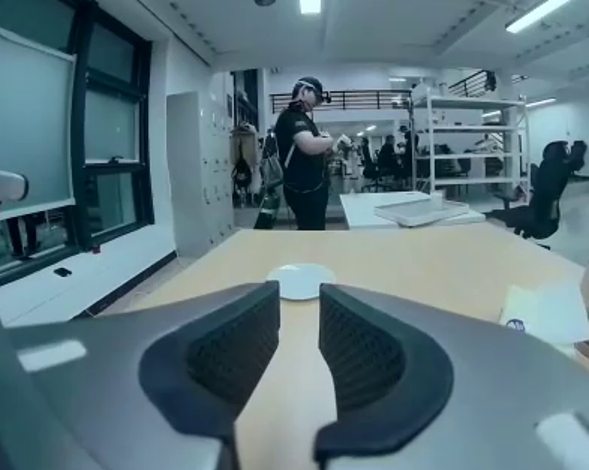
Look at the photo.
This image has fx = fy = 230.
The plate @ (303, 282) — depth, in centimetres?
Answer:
50.9 centimetres
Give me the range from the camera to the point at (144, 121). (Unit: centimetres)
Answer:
201.1 centimetres
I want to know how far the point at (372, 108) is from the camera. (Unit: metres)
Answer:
5.227 metres
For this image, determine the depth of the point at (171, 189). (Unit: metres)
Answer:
2.256 metres
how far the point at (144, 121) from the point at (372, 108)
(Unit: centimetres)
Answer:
545.3 centimetres
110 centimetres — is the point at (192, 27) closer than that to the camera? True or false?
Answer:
false
